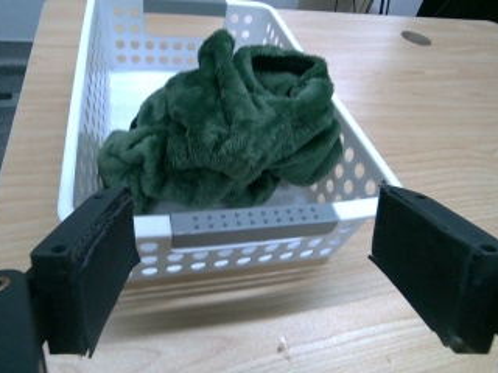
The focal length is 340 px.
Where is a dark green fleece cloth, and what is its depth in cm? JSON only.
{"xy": [237, 129], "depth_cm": 17.6}
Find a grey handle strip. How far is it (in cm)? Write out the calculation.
Location: (218, 227)
Endpoints: (174, 231), (338, 218)
Span in the image = sqrt((338 - 174)**2 + (231 - 218)**2) = 165 px
Real span ~ 7.9 cm
Depth = focal length * real span / span in the image = 340 * 7.9 / 165 = 16.3 cm
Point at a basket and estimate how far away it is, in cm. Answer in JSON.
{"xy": [293, 229], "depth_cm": 16.2}
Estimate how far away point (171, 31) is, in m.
0.430
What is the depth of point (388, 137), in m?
0.341
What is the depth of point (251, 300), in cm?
21.0
